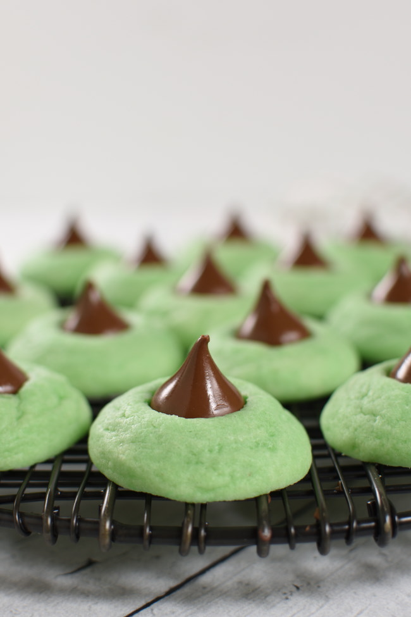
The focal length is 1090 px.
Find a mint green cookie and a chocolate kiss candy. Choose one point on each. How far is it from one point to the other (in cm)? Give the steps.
Mint green cookie: pixel (200, 448), depth ≈ 25.0 cm
Chocolate kiss candy: pixel (198, 388), depth ≈ 25.8 cm
Difference across the image ≈ 1.3 cm
Depth difference = 25.8 - 25.0 = 0.8 cm
Distance = sqrt(difference across the image^2 + depth difference^2) = sqrt(1.3^2 + 0.8^2) = 1.5 cm
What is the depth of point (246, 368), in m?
0.308
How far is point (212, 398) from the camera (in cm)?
25.9
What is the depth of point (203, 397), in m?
0.258
